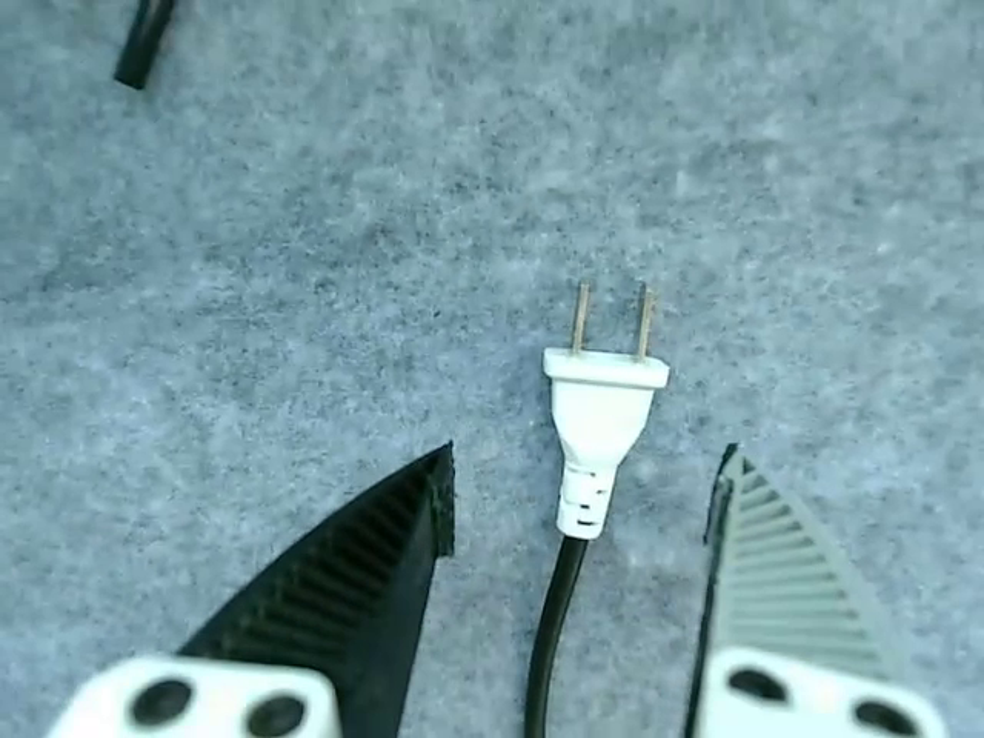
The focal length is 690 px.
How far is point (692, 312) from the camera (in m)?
0.138
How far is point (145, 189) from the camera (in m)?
0.139
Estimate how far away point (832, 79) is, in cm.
12.5
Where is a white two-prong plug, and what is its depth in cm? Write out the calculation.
Pixel: (603, 391)
Edge pixels: (553, 414), (649, 406)
Apparent span = √((649 - 553)² + (414 - 406)²) = 96 px
True span ≈ 1.9 cm
Depth = focal length · true span / apparent span = 690 · 1.9 / 96 = 13.7 cm
